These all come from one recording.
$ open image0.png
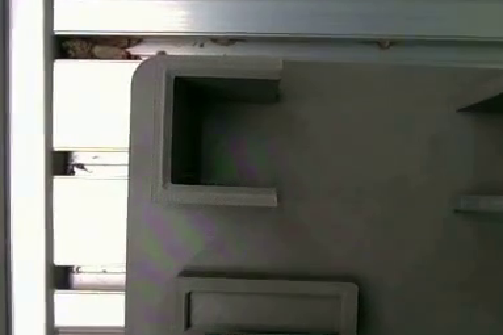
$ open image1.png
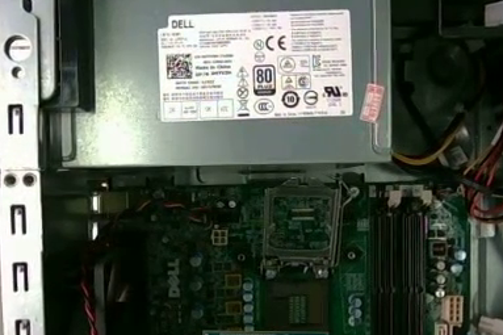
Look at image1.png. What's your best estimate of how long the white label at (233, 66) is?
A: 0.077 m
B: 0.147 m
A

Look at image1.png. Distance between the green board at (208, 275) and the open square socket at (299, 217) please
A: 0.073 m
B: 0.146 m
A

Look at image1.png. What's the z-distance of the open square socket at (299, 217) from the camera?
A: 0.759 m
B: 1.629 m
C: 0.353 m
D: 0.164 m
C

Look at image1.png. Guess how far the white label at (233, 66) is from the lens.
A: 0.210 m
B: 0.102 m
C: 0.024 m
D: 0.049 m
A

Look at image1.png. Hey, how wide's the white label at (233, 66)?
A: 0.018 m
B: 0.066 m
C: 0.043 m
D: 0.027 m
C

